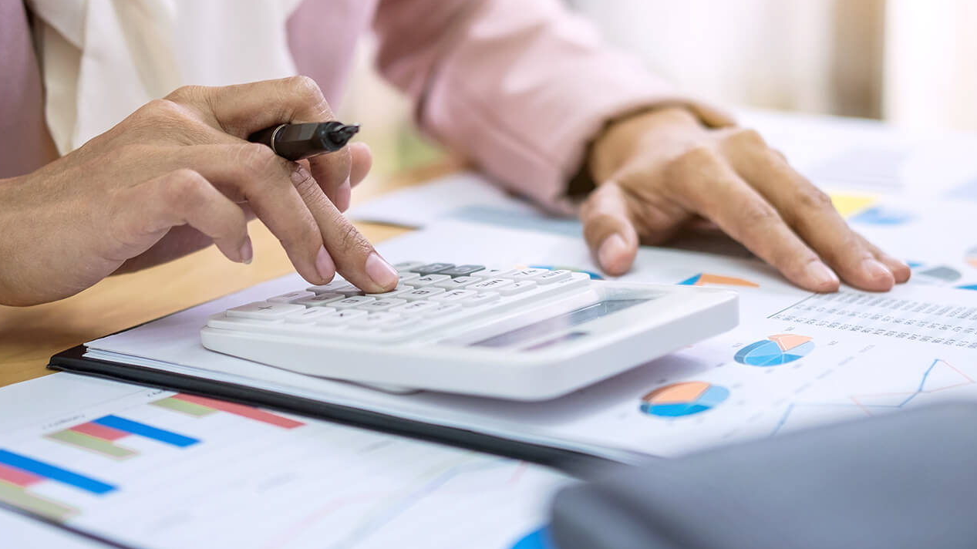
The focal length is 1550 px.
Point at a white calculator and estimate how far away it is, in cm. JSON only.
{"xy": [473, 328], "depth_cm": 53.3}
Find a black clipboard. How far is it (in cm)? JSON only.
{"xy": [331, 413], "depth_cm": 52.4}
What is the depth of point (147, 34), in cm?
73.8
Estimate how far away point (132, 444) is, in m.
0.51
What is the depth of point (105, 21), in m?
0.71
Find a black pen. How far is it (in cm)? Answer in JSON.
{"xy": [304, 138], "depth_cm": 59.2}
